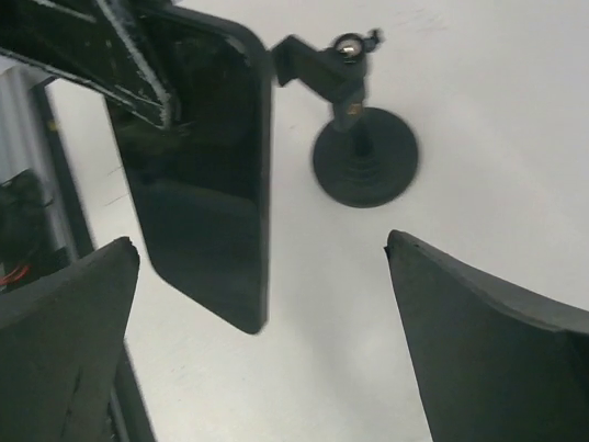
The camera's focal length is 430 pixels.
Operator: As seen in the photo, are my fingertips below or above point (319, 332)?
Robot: Above
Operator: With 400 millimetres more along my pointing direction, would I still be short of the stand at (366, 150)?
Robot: Nope
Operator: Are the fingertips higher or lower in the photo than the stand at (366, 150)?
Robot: Lower
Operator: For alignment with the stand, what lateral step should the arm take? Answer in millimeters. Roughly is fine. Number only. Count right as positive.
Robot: +102
